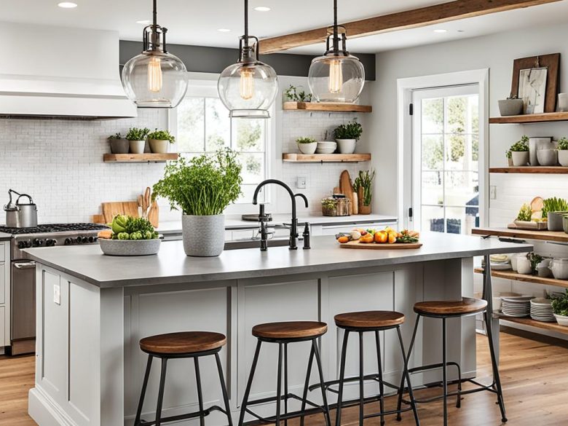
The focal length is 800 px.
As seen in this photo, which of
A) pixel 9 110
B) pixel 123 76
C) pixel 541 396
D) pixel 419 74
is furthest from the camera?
pixel 419 74

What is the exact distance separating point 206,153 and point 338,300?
334cm

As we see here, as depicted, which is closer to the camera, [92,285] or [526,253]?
[92,285]

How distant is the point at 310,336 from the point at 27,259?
303 centimetres

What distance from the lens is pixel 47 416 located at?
4406 mm

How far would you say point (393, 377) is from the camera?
5.05 meters

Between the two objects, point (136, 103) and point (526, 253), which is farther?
point (526, 253)

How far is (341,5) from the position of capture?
5688mm

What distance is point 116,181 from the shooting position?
7.26m

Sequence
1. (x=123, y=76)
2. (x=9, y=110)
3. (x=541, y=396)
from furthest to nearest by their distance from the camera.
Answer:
(x=9, y=110) → (x=541, y=396) → (x=123, y=76)

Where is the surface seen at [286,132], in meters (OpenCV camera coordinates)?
(0.03, -0.82, 8.19)

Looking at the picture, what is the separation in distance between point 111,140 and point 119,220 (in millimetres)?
2627

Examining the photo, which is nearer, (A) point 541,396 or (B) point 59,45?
(A) point 541,396

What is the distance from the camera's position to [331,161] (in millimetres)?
8312

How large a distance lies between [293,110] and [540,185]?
256 centimetres

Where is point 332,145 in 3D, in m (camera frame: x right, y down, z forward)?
(0.50, -0.70, 8.26)

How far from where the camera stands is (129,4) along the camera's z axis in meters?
5.58

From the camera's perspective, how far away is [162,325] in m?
4.17

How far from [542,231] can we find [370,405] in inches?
92.8

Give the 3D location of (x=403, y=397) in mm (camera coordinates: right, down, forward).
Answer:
(749, 1157, 5032)

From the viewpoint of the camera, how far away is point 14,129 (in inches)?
265

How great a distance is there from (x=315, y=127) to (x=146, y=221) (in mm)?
3998

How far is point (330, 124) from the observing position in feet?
27.9
